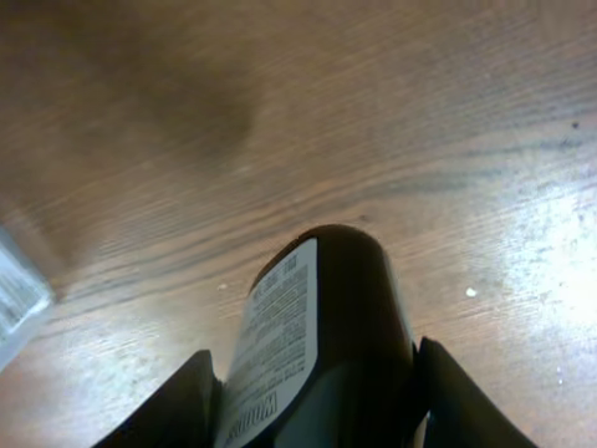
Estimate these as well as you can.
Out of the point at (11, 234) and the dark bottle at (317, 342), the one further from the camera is the point at (11, 234).
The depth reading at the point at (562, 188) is 7 inches.
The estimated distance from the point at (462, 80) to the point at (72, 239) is 8 inches.
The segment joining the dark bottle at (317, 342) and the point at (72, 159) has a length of 7 inches.
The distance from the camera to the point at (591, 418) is 10 inches.
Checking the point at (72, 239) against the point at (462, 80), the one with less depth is the point at (462, 80).
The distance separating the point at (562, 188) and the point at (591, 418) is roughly 6 inches.
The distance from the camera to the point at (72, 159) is 8 inches.
